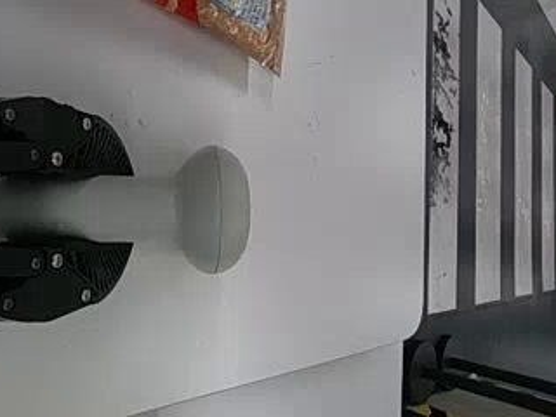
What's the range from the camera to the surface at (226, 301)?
26.8 cm
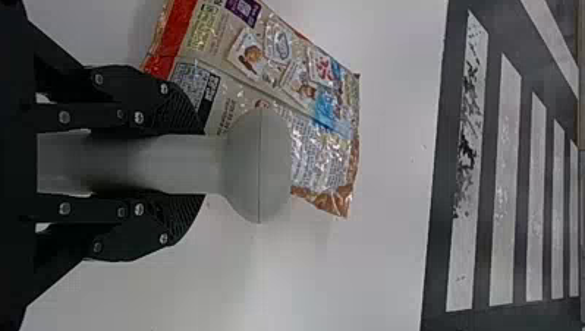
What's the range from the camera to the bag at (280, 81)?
27.7 cm
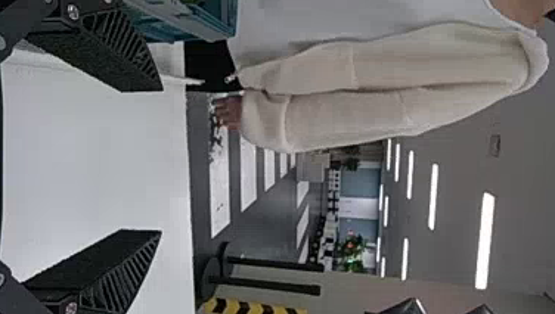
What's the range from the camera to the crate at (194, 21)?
34.9 cm
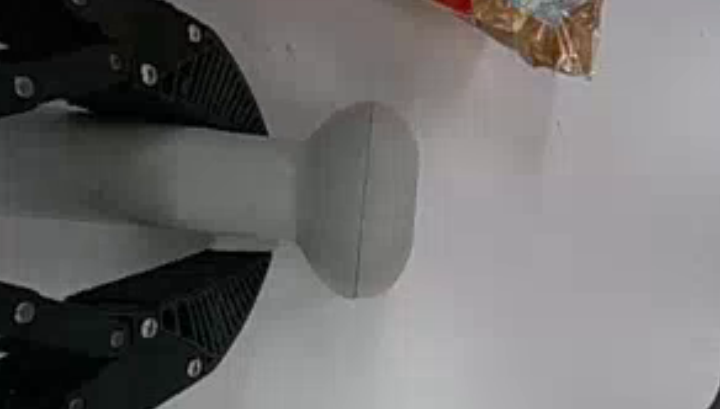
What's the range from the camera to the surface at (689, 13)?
36.1 cm
